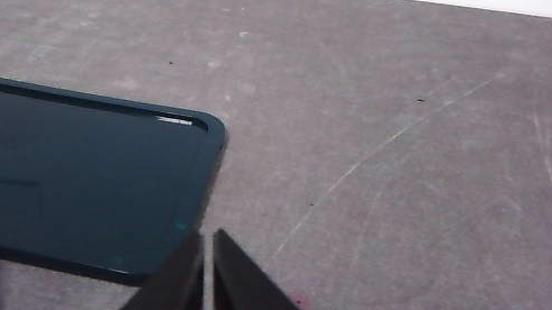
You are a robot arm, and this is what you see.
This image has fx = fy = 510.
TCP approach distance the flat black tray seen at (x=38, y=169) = 0.186 meters.
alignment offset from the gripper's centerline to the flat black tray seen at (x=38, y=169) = 0.106 meters to the left, then 0.071 meters down.
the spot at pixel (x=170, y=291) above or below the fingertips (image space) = Below.
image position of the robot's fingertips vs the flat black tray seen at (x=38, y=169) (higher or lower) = Lower.
